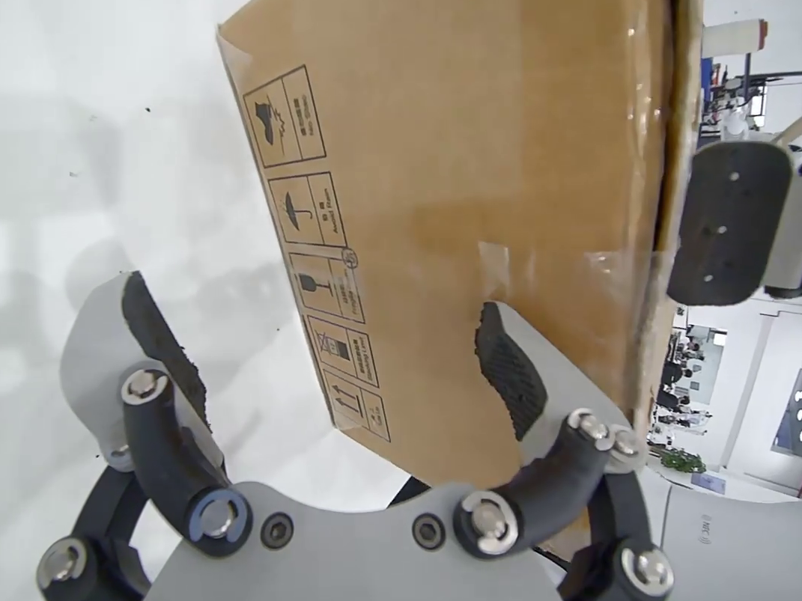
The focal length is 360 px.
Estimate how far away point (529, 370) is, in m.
0.089
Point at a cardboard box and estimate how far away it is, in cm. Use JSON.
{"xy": [468, 116], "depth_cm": 10.1}
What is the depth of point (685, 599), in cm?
34.5
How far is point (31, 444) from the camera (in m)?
0.127
